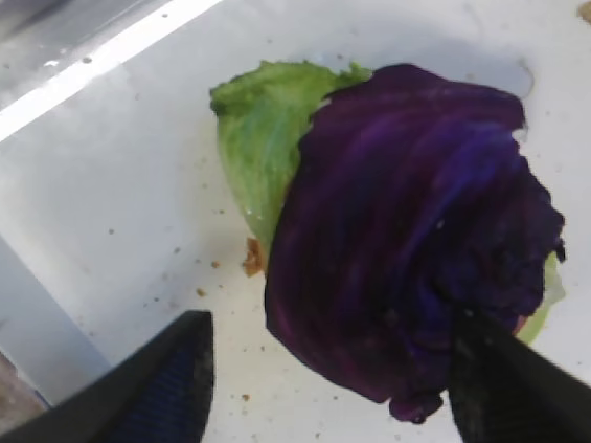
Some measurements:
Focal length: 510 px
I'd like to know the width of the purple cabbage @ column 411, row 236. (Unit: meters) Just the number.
0.076
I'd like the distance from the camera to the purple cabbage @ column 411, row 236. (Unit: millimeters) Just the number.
129
